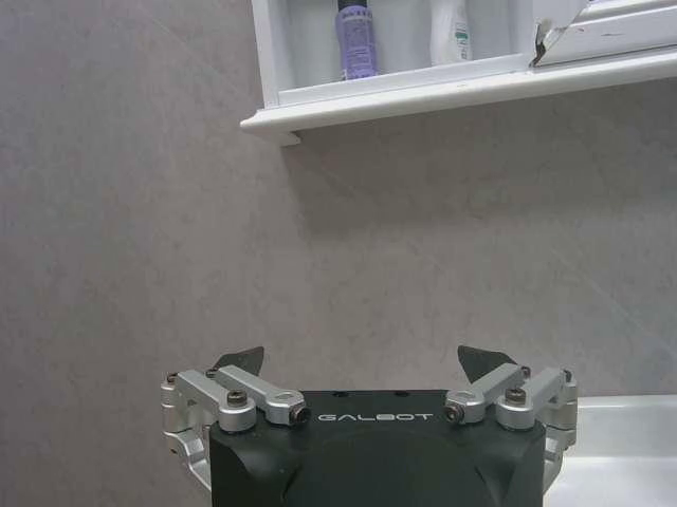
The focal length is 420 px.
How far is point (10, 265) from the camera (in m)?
0.618
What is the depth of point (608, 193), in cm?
49.0
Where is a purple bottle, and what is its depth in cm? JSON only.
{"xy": [353, 18], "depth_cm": 44.7}
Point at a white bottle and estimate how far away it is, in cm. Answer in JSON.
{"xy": [450, 34], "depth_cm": 42.5}
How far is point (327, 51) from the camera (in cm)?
50.3
